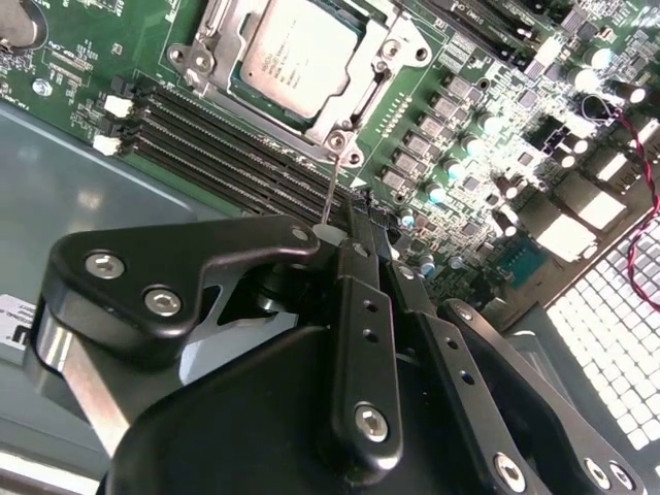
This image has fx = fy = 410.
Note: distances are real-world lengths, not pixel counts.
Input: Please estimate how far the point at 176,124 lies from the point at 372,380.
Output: 17.1 cm.
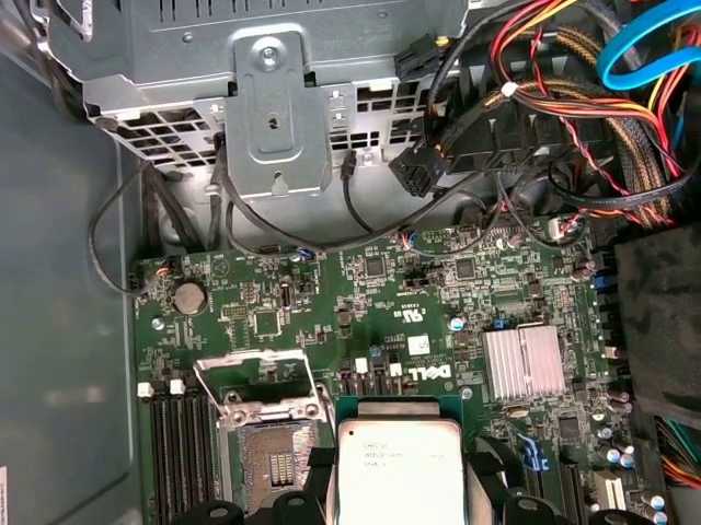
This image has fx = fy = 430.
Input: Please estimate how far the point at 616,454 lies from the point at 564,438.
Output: 2.9 cm.
